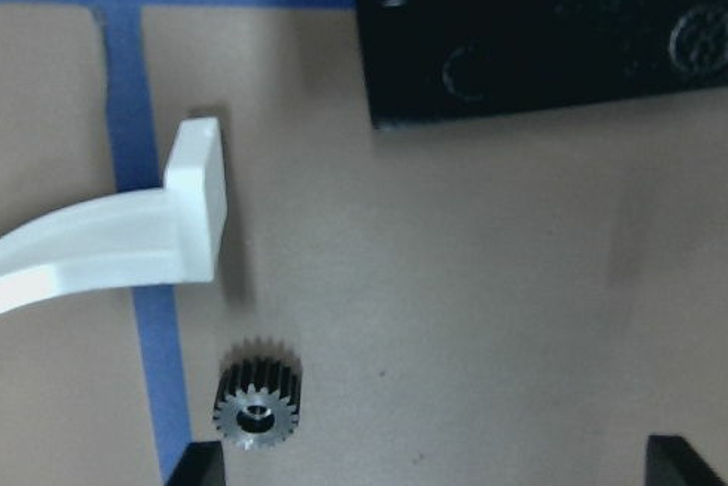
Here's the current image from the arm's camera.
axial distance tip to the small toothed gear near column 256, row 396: 0.010 metres
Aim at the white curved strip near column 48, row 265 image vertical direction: up
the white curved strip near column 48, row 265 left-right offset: left 0.077 metres
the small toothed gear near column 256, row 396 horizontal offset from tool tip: left 0.042 metres
